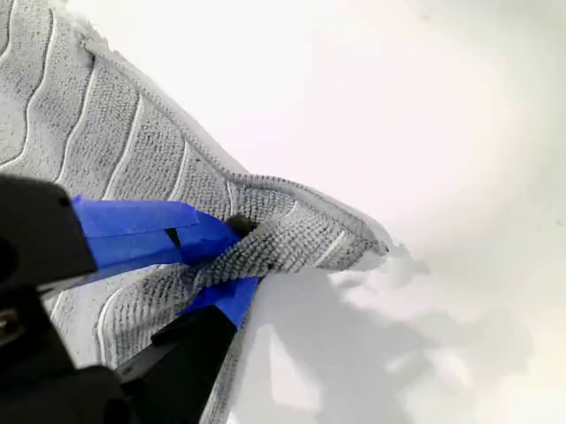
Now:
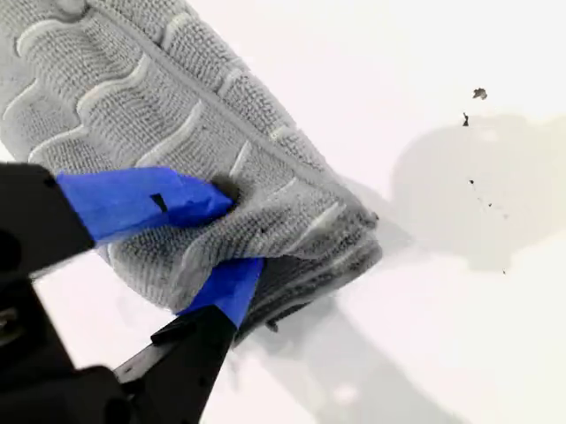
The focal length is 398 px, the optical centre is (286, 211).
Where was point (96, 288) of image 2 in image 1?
out of view
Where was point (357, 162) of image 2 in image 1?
out of view
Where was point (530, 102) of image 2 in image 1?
out of view
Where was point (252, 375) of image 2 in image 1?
out of view
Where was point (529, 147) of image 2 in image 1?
out of view
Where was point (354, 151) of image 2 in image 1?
out of view
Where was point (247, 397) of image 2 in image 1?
out of view
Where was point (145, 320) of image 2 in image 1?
out of view
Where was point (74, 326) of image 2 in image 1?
out of view
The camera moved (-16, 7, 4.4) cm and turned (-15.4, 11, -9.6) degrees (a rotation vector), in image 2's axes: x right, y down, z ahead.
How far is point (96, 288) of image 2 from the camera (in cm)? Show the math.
Match in image 1: out of view, so can't triangulate
Estimated depth ≈ 22.6 cm
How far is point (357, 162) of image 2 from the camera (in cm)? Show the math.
Match in image 1: out of view, so can't triangulate
Estimated depth ≈ 15.1 cm
